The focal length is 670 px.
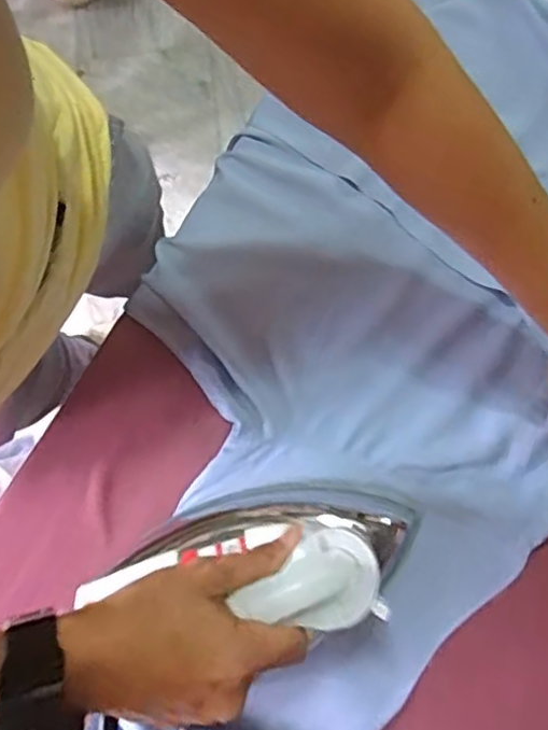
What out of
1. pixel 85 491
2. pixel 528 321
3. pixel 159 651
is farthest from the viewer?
pixel 85 491

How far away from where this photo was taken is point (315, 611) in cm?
44.7

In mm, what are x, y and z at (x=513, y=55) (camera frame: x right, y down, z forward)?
(227, -291, 559)

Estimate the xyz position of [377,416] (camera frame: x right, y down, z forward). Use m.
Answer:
(0.085, 0.029, 0.556)

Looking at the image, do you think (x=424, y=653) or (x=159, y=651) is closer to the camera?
(x=159, y=651)

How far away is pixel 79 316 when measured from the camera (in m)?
1.42

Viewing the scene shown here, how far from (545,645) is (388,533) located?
0.499 ft

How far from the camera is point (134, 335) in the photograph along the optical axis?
1.939 ft

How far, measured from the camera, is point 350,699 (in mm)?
549

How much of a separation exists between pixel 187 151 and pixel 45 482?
3.243 feet

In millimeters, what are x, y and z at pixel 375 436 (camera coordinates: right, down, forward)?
(82, 44, 554)

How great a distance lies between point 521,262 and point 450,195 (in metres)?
0.06

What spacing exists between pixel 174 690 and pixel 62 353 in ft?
1.93

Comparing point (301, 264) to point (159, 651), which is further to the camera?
point (301, 264)

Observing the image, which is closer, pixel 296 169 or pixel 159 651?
pixel 159 651

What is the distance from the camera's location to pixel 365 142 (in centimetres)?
33.4

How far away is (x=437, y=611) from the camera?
54.7 cm

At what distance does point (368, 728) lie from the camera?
1.798ft

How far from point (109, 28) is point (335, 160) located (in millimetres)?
1091

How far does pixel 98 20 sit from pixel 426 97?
1343 mm

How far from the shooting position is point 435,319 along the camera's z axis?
0.55 metres

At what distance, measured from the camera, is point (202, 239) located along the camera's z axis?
584mm

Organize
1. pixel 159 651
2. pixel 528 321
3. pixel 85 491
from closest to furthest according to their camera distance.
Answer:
pixel 159 651 → pixel 528 321 → pixel 85 491
